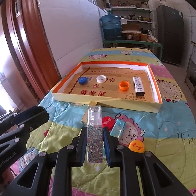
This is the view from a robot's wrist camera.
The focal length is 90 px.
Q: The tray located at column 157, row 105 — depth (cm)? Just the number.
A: 17.4
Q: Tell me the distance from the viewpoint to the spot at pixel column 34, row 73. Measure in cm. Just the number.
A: 32.2
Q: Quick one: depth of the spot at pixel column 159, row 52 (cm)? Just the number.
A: 177.4
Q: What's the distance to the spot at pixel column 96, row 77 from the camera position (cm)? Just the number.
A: 32.9
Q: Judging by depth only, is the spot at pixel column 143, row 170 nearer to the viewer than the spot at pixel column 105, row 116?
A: yes
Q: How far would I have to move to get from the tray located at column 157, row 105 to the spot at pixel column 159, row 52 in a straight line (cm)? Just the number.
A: 245.4
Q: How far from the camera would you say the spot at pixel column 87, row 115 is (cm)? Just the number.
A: 19.7
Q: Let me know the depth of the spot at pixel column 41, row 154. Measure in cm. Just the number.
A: 5.8
